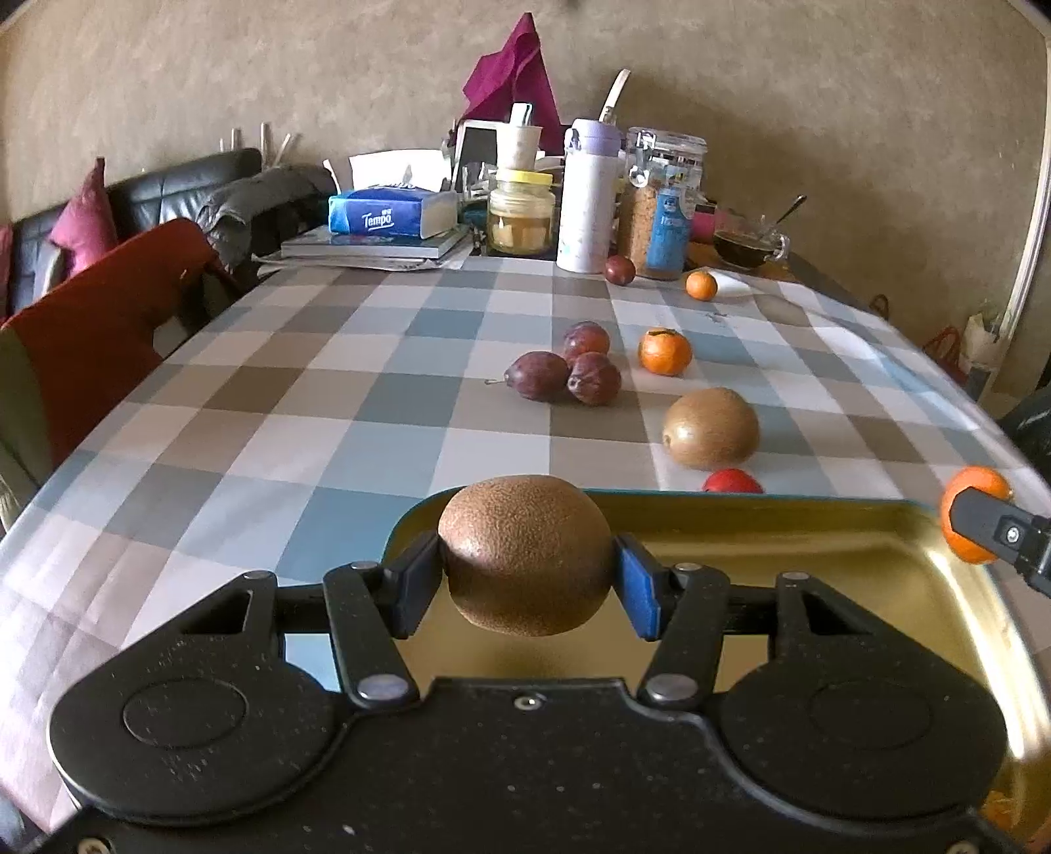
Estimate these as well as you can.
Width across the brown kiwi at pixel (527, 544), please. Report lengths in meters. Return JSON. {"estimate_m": 0.046}
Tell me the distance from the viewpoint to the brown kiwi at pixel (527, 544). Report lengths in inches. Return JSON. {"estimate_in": 4.9}
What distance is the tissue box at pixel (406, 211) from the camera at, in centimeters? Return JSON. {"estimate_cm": 58.6}
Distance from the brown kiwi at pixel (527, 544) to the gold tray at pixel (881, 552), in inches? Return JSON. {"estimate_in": 9.1}
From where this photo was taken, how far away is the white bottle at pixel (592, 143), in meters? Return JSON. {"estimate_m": 0.494}
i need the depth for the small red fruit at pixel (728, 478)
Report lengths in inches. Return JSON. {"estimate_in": 9.6}
